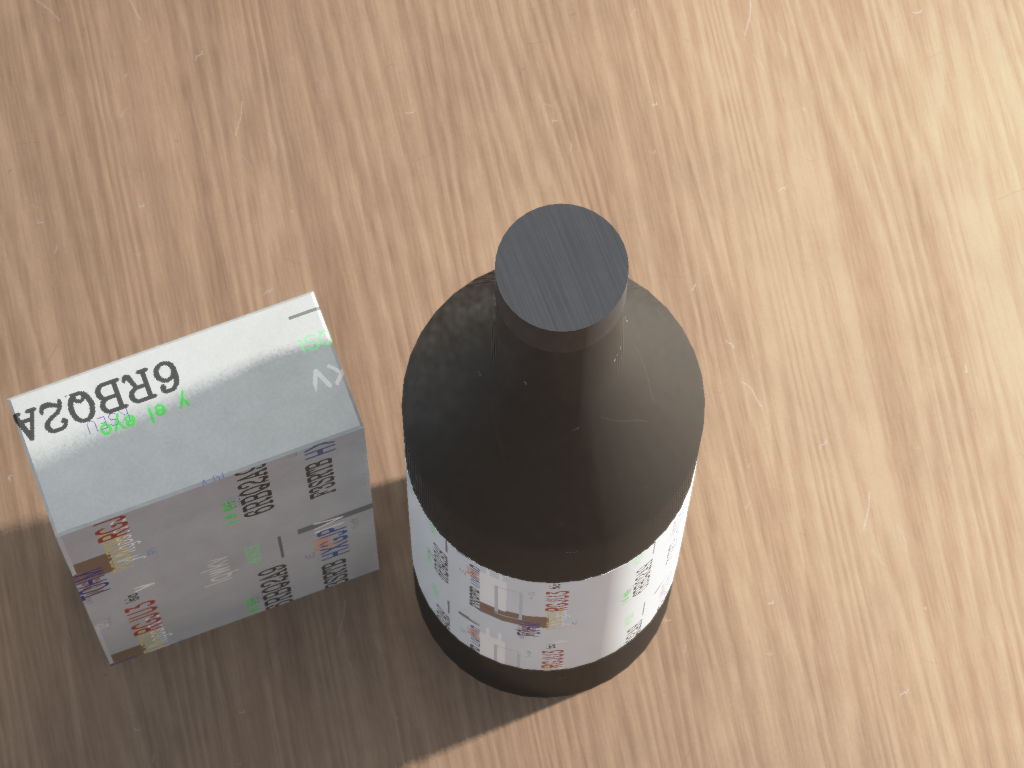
- Let me check the distance from the bottle near (549, 460) to the box near (204, 477). In centimeters, please. Number only.
= 10
- Let me check the distance from the point at (970, 4) to the point at (547, 604). In centimeters, please. Number only.
= 28
- Let me check the distance from the point at (586, 737) to the point at (983, 525). In centimeters, please. Number only.
= 13
- Let me check the distance from the point at (755, 20) to the point at (171, 543). In centimeters, please. Number only.
= 28
- Please report the distance between the lens and the bottle near (549, 460). In centimeters, please. Number only.
= 100
- Work out whether the box near (204, 477) or the point at (970, 4) is the more distant one.
= point at (970, 4)
